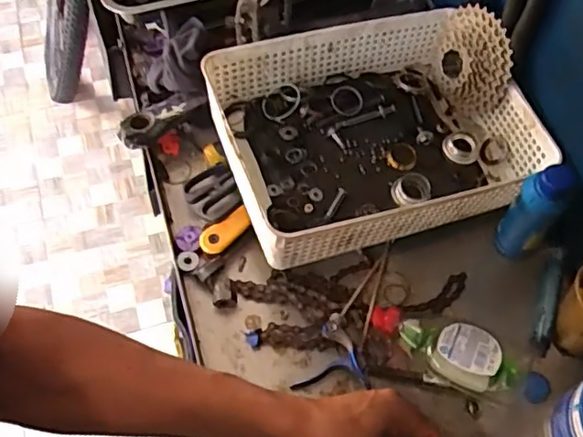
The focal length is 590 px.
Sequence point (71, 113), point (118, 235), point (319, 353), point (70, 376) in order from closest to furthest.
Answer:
point (70, 376), point (319, 353), point (118, 235), point (71, 113)

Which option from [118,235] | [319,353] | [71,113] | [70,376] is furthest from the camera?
[71,113]

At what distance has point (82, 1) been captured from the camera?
5.317 ft

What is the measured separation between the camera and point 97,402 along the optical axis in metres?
0.426

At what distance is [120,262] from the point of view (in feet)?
5.252

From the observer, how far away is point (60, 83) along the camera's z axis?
5.737ft

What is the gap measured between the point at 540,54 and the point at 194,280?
0.442 metres

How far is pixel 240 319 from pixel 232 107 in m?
0.249

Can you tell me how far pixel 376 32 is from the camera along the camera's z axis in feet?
2.282

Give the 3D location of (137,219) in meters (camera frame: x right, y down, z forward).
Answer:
(-0.422, 0.004, 1.643)

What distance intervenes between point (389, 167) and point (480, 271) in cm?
16.0

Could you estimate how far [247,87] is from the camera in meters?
0.698

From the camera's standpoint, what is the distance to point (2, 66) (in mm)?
1895

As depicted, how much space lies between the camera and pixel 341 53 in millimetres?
702

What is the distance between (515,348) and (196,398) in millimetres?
336

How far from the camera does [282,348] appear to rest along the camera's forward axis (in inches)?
24.53

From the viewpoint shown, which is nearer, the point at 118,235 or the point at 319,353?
the point at 319,353

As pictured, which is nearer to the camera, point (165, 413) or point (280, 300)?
point (165, 413)

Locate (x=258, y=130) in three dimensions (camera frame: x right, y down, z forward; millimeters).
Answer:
(-38, -102, 686)

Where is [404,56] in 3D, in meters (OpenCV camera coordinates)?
(0.143, -0.205, 0.737)

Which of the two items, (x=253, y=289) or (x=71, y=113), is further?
(x=71, y=113)

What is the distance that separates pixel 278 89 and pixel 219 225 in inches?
7.12

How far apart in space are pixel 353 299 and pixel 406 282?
2.82 inches
